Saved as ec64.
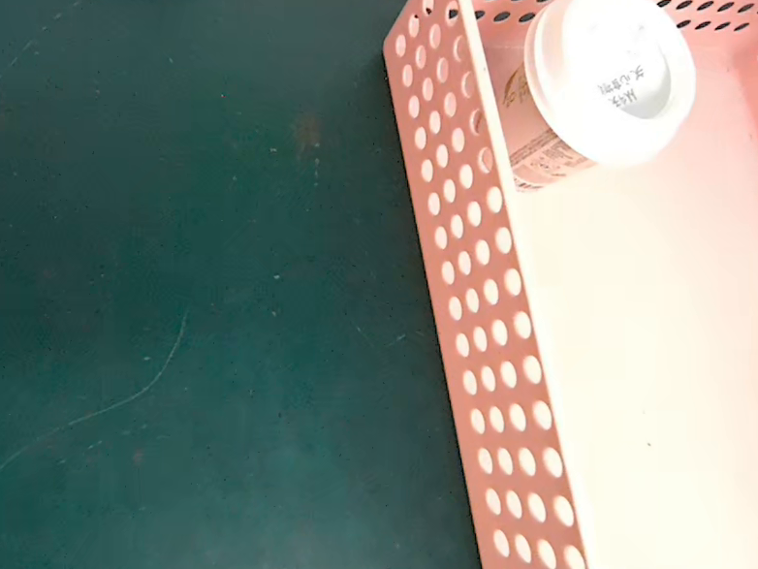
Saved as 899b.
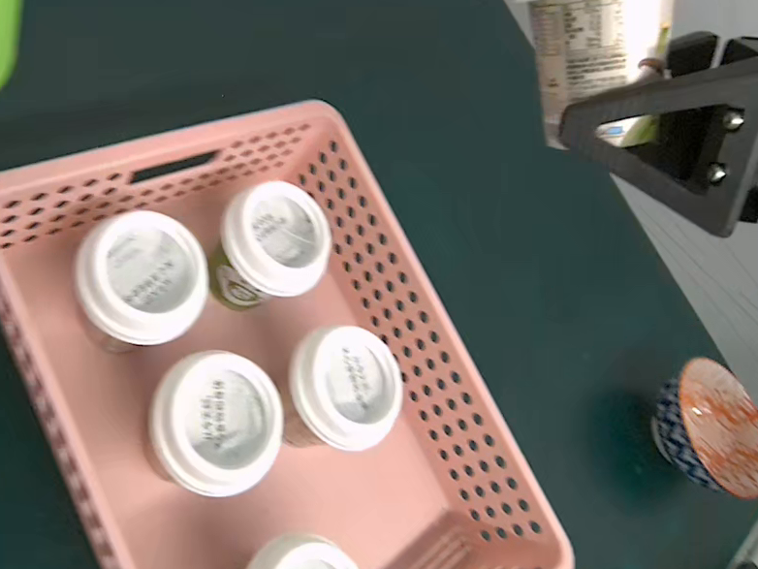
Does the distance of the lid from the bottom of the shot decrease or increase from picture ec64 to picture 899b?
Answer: Decrease
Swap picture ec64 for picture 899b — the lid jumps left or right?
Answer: Left
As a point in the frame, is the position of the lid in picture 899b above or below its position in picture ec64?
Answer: Below
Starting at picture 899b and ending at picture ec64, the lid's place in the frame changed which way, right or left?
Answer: Right
